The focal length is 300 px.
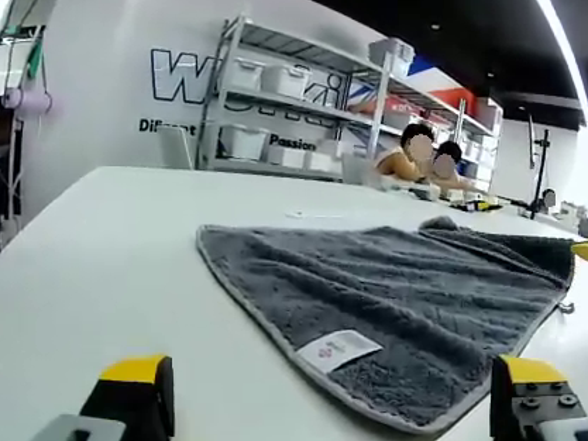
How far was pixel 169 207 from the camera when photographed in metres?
0.495

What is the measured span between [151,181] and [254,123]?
2.161m

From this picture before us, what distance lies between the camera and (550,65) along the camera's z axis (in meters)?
2.614

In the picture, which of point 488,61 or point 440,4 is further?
point 488,61

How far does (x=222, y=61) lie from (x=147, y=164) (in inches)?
43.13

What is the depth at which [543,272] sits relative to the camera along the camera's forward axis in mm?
351

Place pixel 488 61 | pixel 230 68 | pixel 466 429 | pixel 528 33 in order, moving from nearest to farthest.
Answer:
pixel 466 429 < pixel 230 68 < pixel 528 33 < pixel 488 61

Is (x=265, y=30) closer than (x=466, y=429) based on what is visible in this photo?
No

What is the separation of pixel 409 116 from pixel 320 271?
3.136 meters

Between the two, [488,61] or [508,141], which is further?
[508,141]

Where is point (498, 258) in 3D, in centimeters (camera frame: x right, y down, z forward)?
(33.1, 6.3, 40.1)

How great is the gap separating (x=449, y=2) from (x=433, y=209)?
286.1 centimetres

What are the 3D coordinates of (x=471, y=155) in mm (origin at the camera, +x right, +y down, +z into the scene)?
(2777, -1059, 4042)

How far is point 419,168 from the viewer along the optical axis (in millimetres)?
1971

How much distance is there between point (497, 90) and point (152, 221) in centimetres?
575.0

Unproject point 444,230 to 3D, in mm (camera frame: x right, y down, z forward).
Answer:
(303, 20, 549)

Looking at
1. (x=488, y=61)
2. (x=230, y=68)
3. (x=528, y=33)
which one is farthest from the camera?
(x=488, y=61)

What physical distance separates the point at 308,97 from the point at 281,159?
3.017 feet

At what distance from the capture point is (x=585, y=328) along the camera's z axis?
204mm

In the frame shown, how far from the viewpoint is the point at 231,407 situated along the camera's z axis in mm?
128

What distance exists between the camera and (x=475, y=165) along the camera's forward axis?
4.419 metres

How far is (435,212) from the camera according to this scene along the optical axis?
3.124ft

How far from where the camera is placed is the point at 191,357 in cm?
16.1
